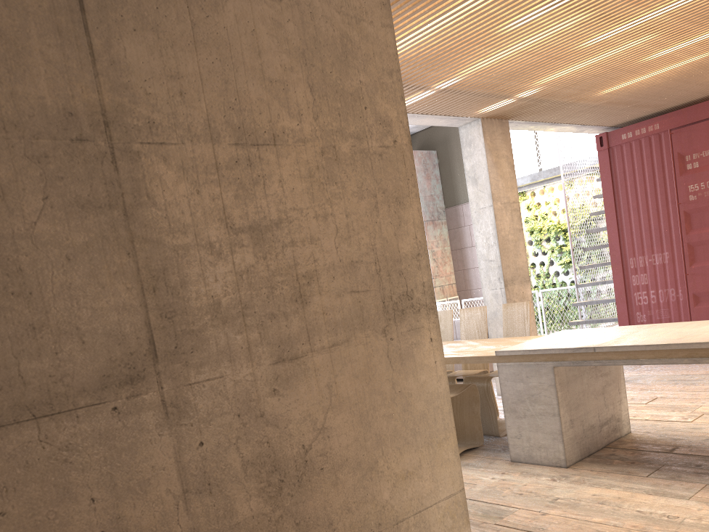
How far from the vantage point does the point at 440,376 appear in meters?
3.48

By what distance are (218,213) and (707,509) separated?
10.4ft

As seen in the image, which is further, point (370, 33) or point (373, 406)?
point (370, 33)

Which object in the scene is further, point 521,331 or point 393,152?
point 521,331

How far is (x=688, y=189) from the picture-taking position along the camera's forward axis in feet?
28.7

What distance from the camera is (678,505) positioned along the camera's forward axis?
3.62m

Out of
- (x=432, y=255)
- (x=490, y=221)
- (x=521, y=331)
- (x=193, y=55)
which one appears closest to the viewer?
(x=193, y=55)

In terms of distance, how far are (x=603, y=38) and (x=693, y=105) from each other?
388cm

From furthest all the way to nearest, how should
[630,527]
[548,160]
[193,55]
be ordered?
[548,160], [630,527], [193,55]

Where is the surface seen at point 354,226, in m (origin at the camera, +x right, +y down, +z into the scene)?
(0.00, -0.19, 3.22)

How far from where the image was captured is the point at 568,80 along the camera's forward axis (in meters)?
6.65

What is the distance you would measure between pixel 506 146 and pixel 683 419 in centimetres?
382

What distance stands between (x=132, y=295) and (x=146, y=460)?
636mm

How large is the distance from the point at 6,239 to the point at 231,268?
33.9 inches

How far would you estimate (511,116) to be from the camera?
25.6ft

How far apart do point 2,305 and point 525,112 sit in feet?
22.0

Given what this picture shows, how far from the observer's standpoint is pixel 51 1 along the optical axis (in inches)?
95.9

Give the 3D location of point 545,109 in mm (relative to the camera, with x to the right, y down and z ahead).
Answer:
(2227, -1792, 7798)

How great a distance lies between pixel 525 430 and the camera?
15.9ft

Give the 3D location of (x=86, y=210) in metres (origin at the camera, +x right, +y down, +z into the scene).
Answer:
(-0.98, -0.20, 2.39)

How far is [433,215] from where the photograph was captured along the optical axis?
15583 mm

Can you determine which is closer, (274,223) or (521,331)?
(274,223)

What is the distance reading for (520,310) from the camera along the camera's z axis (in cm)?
629
